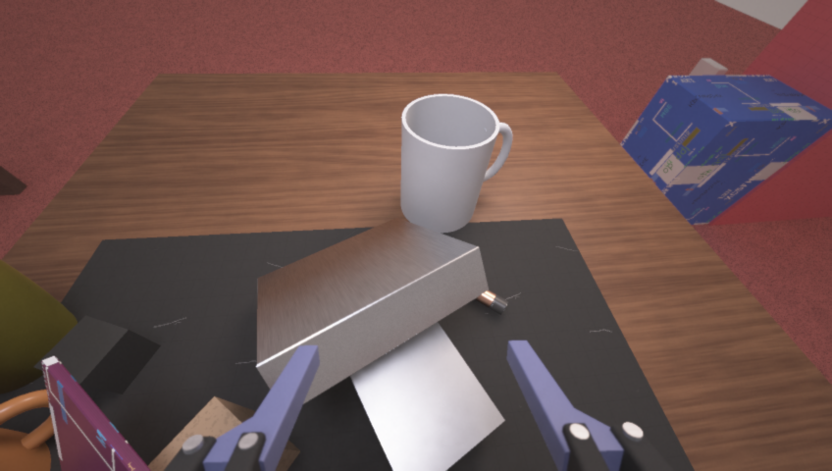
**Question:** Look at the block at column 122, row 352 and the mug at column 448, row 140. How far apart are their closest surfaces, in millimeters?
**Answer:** 248

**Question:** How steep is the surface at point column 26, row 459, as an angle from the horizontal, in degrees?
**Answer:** 86

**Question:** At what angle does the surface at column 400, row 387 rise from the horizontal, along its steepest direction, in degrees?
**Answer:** 0

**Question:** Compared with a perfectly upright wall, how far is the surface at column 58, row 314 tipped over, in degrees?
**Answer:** 11

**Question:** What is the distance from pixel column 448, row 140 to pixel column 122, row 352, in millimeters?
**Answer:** 337

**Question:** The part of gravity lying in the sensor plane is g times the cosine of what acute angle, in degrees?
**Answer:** 53

